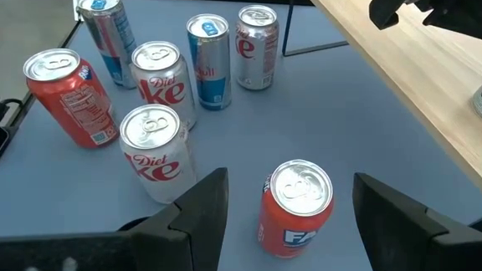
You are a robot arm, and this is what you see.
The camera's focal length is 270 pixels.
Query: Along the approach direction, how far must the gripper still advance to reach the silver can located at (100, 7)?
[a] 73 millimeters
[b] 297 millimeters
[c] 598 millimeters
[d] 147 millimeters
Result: [b]
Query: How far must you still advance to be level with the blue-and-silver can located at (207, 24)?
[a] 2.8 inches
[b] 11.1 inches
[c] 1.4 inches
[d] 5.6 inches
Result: [b]
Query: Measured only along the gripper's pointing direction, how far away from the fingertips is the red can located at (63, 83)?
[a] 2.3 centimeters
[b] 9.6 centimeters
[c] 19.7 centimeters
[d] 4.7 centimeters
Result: [c]
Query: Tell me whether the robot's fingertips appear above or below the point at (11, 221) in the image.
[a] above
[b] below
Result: [a]
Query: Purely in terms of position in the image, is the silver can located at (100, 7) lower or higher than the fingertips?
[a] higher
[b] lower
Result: [a]
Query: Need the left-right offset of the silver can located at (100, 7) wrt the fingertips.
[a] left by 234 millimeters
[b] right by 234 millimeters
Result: [a]
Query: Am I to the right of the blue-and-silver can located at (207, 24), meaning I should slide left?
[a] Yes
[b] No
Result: [a]
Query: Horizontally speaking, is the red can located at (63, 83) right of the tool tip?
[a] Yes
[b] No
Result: [b]
